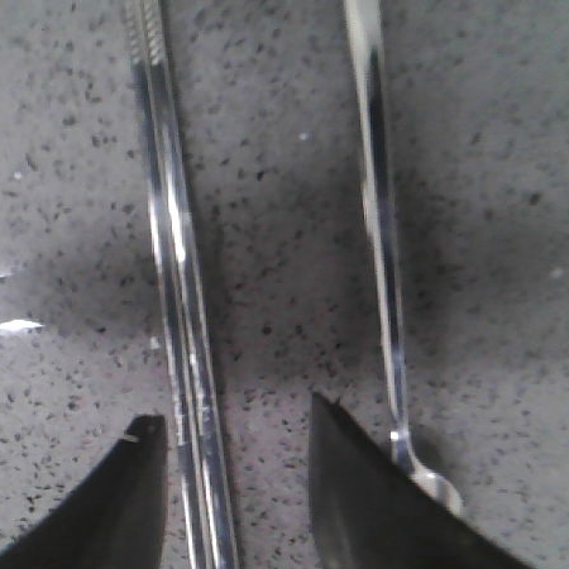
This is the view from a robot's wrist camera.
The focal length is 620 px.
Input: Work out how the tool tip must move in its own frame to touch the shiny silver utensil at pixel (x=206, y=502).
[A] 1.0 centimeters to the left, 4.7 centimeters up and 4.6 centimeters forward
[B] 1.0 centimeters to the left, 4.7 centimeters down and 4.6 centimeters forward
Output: B
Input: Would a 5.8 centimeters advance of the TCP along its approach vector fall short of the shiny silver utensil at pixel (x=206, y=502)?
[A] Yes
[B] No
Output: B
